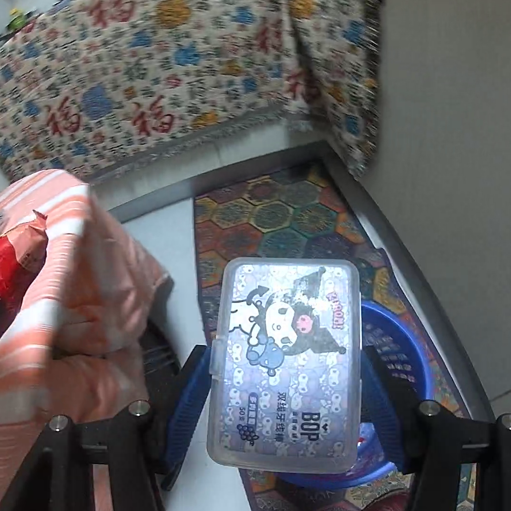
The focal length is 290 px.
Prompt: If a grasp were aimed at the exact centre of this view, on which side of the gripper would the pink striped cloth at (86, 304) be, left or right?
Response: Left.

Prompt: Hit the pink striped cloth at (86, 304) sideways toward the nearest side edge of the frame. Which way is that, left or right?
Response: Left.

